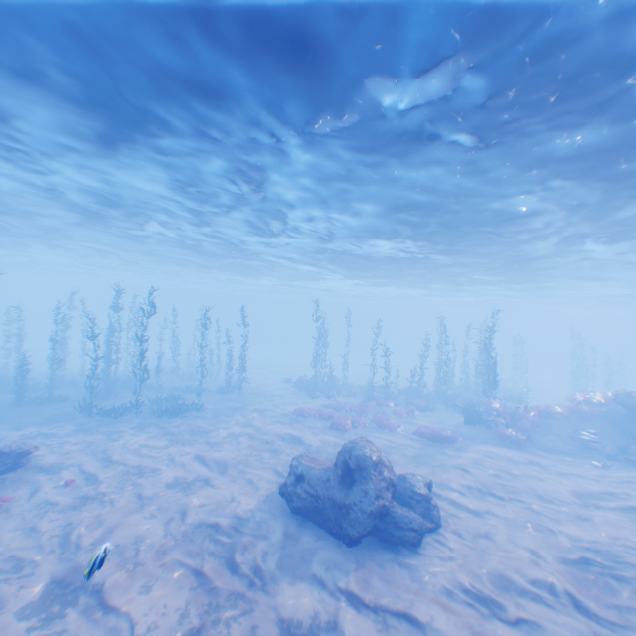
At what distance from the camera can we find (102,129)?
11.3 metres

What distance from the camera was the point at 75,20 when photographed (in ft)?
23.3

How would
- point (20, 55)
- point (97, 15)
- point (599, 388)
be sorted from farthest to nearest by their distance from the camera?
point (599, 388)
point (20, 55)
point (97, 15)

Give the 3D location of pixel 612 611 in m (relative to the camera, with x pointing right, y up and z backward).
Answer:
(6.54, -6.52, -7.06)

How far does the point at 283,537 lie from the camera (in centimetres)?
937

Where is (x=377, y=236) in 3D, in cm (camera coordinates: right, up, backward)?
(405, 562, -2180)

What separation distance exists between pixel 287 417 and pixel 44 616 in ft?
50.3

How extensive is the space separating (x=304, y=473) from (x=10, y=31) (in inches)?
564

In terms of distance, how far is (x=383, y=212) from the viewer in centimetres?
1734

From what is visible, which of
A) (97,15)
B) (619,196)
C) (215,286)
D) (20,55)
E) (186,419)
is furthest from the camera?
(215,286)

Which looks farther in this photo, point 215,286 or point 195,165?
point 215,286

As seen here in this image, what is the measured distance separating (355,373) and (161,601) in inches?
1546

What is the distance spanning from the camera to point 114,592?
23.4 ft

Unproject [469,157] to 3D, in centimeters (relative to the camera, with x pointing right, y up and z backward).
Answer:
(548, 580, -1150)

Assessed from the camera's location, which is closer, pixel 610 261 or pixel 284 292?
pixel 610 261

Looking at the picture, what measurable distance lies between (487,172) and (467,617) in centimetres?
1385

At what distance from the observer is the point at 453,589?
773 centimetres

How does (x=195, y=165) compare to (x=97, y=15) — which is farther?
(x=195, y=165)

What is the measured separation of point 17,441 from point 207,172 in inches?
518

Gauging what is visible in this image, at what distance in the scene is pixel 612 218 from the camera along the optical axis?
1608 cm

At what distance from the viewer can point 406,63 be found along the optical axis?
25.1 ft

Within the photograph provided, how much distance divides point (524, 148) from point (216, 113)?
33.5 ft

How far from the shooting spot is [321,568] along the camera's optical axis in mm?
8227
